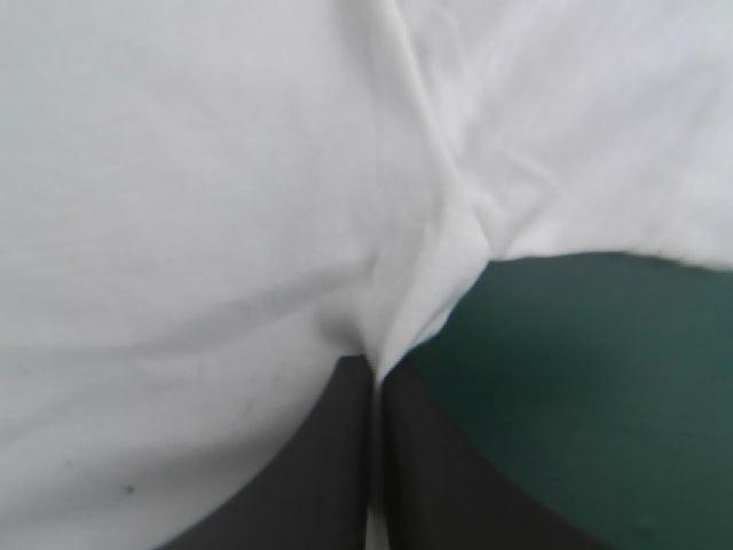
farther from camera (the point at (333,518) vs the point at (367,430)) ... The point at (367,430).
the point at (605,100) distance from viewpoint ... 14.0 cm.
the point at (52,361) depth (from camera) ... 14.4 cm.
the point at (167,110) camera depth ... 13.9 cm.
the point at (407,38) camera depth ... 13.4 cm.
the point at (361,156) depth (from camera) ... 13.9 cm.
